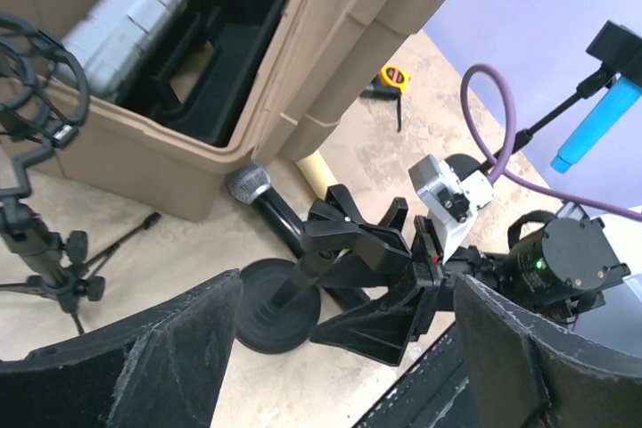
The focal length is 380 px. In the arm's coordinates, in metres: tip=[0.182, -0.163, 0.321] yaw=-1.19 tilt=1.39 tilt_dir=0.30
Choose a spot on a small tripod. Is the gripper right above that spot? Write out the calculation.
Small tripod: pixel (37, 251)
Spot straight below the gripper: (235, 381)
Offset right in the image ≈ -0.149 m
Offset up in the image ≈ 0.048 m
Image right, in the arm's axes = (cos(yaw), sin(yaw)) = (cos(-1.19), sin(-1.19)) = (0.372, -0.928)
Image up, in the arm's axes = (-sin(yaw), cos(yaw)) = (0.928, 0.372)
Move = offset right × image right + offset up × image up = -0.149 × (0.372, -0.928) + 0.048 × (0.928, 0.372) = (-0.011, 0.156) m
New position = tip + move = (0.182, -0.163) + (-0.011, 0.156) = (0.171, -0.007) m
Distance to move = √((-0.011)² + 0.156²) = 0.156 m
Lined up (within 0.02 m)? 0.156 ≥ 0.02, so no
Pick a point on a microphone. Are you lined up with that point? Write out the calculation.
Microphone: pixel (250, 182)
Spot straight below the gripper: (235, 381)
Offset right in the image ≈ -0.025 m (as if seen from straight overhead; perspective puts the point's pixel right of the landing spot)
Offset up in the image ≈ 0.212 m
Image right, in the arm's axes = (cos(yaw), sin(yaw)) = (cos(-1.19), sin(-1.19)) = (0.372, -0.928)
Image up, in the arm's axes = (-sin(yaw), cos(yaw)) = (0.928, 0.372)
Move = offset right × image right + offset up × image up = -0.025 × (0.372, -0.928) + 0.212 × (0.928, 0.372) = (0.187, 0.102) m
New position = tip + move = (0.182, -0.163) + (0.187, 0.102) = (0.369, -0.061) m
Distance to move = √(0.187² + 0.102²) = 0.213 m
Lined up (within 0.02 m)? 0.213 ≥ 0.02, so no
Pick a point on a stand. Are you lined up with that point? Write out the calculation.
Stand: pixel (293, 276)
Spot straight below the gripper: (235, 381)
Offset right in the image ≈ 0.025 m
Offset up in the image ≈ 0.078 m
Image right, in the arm's axes = (cos(yaw), sin(yaw)) = (cos(-1.19), sin(-1.19)) = (0.372, -0.928)
Image up, in the arm's axes = (-sin(yaw), cos(yaw)) = (0.928, 0.372)
Move = offset right × image right + offset up × image up = 0.025 × (0.372, -0.928) + 0.078 × (0.928, 0.372) = (0.082, 0.006) m
New position = tip + move = (0.182, -0.163) + (0.082, 0.006) = (0.264, -0.157) m
Distance to move = √(0.082² + 0.006²) = 0.082 m
Lined up (within 0.02 m)? 0.082 ≥ 0.02, so no
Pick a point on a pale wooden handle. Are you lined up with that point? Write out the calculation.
Pale wooden handle: pixel (316, 169)
Spot straight below the gripper: (235, 381)
Offset right in the image ≈ 0.057 m
Offset up in the image ≈ 0.265 m
Image right, in the arm's axes = (cos(yaw), sin(yaw)) = (cos(-1.19), sin(-1.19)) = (0.372, -0.928)
Image up, in the arm's axes = (-sin(yaw), cos(yaw)) = (0.928, 0.372)
Move = offset right × image right + offset up × image up = 0.057 × (0.372, -0.928) + 0.265 × (0.928, 0.372) = (0.267, 0.046) m
New position = tip + move = (0.182, -0.163) + (0.267, 0.046) = (0.449, -0.117) m
Distance to move = √(0.267² + 0.046²) = 0.271 m
Lined up (within 0.02 m)? 0.271 ≥ 0.02, so no
